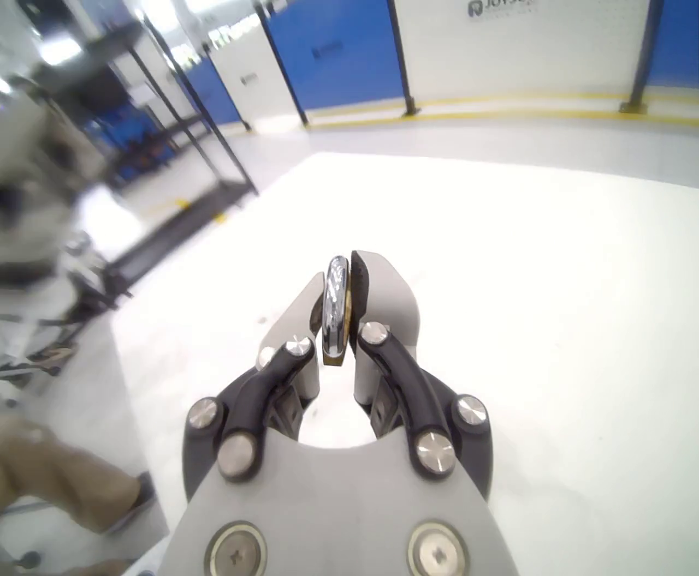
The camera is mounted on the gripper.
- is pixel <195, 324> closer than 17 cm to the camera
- No.
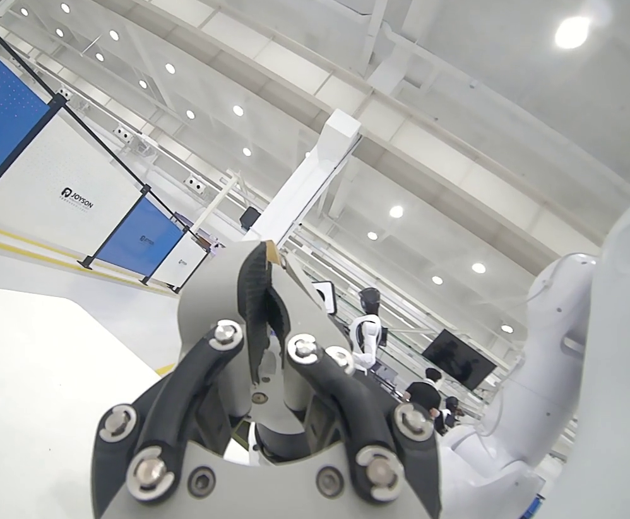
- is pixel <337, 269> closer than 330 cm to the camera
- No.
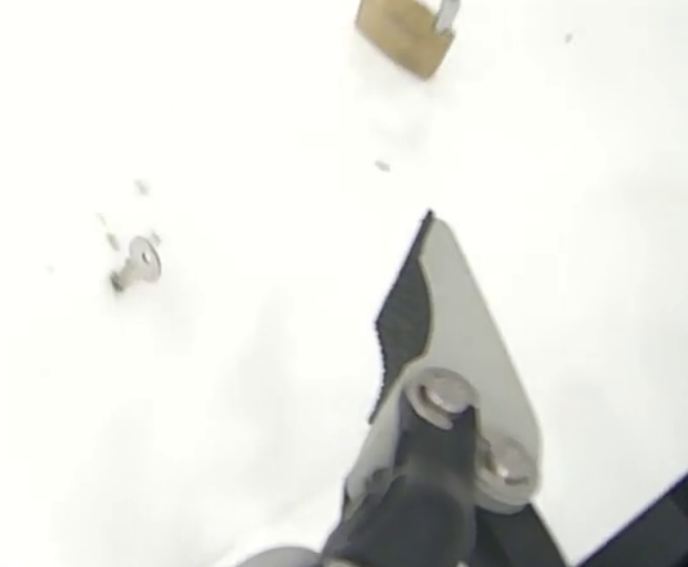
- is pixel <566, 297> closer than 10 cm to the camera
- No.
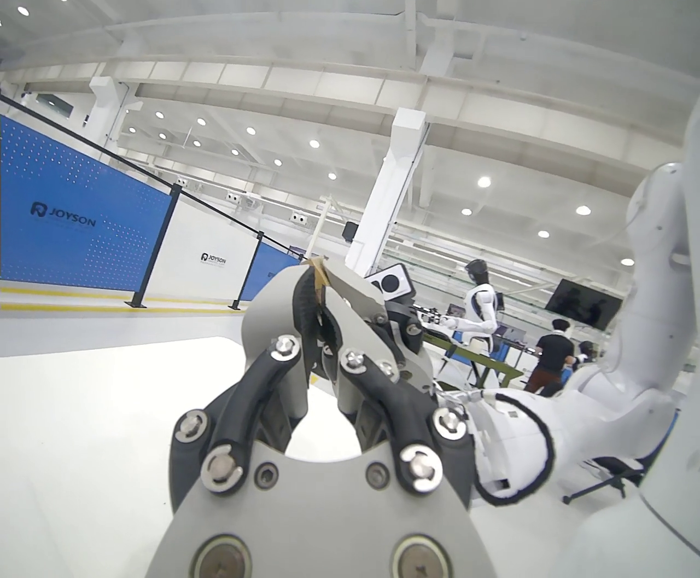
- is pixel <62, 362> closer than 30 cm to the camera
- No.
